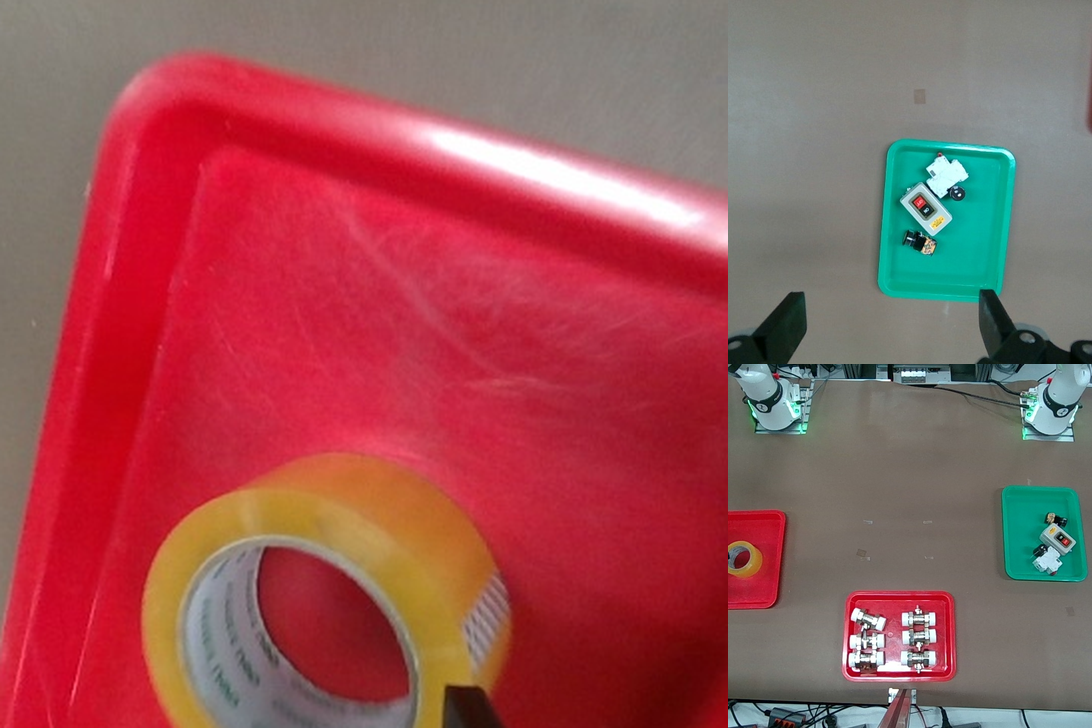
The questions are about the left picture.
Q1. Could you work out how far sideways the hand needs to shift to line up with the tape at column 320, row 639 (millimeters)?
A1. right by 29 millimeters

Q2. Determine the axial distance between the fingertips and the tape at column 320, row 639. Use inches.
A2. 4.7 inches

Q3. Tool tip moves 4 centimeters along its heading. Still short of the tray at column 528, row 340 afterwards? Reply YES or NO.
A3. YES

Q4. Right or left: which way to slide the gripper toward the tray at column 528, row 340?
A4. right

